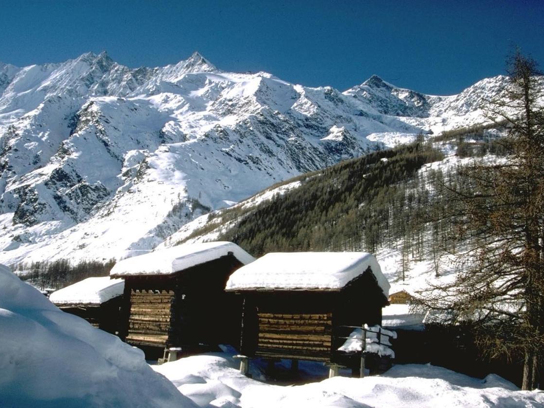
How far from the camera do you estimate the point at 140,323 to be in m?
22.5

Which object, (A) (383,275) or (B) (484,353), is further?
(A) (383,275)

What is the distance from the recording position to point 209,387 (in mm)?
12691

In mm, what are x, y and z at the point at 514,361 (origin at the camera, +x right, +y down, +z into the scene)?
(8187, 5335, 17154)

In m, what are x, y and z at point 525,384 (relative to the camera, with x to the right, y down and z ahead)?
(6.51, 4.65, 13.04)

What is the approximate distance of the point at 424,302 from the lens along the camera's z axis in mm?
13593

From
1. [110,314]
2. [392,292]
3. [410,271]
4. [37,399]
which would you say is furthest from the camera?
[410,271]

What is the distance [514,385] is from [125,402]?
13.5 meters

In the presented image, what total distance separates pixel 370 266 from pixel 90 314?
15714 millimetres

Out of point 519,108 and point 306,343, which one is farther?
point 306,343

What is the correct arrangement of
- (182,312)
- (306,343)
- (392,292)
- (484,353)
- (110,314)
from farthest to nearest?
(392,292), (110,314), (182,312), (306,343), (484,353)

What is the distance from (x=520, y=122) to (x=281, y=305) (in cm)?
988

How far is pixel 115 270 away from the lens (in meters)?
23.0

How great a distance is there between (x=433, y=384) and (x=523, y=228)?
4.66 metres

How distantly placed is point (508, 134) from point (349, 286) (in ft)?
22.8

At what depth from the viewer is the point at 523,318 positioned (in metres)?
12.1

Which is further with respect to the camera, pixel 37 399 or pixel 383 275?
pixel 383 275

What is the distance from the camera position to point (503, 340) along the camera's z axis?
1228cm

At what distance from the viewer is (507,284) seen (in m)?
13.2

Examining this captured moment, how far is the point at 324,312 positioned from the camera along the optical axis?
57.1ft

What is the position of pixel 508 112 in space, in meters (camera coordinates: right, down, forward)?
(6.50, -2.52, 13.96)

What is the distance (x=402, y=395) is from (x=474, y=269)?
3659 millimetres

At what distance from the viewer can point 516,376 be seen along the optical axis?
1731 centimetres
